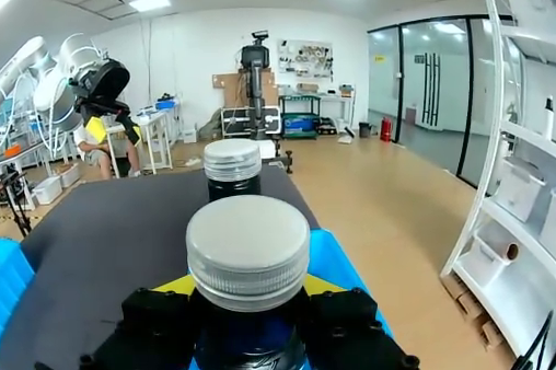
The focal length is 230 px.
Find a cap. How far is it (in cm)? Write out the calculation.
Pixel: (246, 241)
Endpoints: (187, 253), (308, 253)
Span in the image = 308 - 187 = 121 px
Real span: about 4.2 cm
Depth = focal length * real span / span in the image = 230 * 4.2 / 121 = 8.0 cm
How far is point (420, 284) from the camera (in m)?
1.092
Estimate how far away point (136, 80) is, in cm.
362.6
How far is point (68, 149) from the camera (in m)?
3.491
